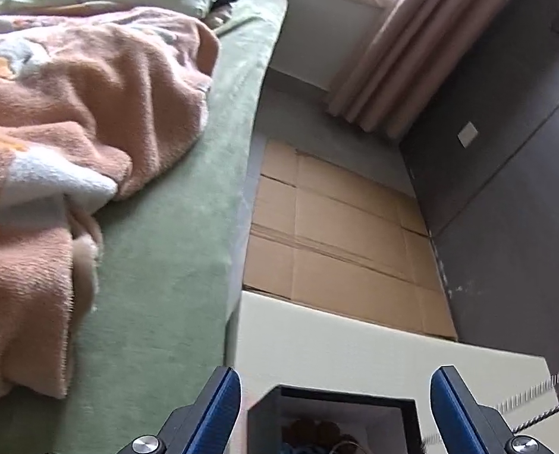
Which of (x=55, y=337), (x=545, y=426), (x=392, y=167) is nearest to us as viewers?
(x=55, y=337)

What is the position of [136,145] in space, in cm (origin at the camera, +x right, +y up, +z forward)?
(-13.4, 7.8, 31.9)

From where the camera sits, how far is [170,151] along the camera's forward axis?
1.181 ft

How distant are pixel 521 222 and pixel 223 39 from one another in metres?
0.928

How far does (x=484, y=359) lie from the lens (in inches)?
13.95

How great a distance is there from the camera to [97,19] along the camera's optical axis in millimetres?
470

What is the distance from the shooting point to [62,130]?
0.246 m

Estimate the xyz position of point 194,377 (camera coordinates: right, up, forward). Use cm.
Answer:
(-6.2, -10.2, 23.6)

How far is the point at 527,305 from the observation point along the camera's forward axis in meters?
0.794

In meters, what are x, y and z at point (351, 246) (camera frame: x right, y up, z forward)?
(0.221, -0.060, 1.109)

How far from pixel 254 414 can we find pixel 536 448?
0.615 ft

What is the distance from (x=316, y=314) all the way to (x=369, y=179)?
1.207 metres

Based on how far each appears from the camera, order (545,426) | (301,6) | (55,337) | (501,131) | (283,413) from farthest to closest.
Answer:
(301,6), (501,131), (545,426), (283,413), (55,337)

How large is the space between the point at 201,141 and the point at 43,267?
27.6cm

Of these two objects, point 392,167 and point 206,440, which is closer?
point 206,440

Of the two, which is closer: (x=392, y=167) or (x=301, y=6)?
(x=301, y=6)

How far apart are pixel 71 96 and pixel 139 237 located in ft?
0.476

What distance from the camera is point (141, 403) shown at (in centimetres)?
20.6

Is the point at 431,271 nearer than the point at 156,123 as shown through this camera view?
No

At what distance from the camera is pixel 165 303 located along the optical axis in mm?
266

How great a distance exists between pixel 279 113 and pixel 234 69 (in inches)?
37.43

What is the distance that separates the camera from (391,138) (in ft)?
5.649

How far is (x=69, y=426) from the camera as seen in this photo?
176 millimetres
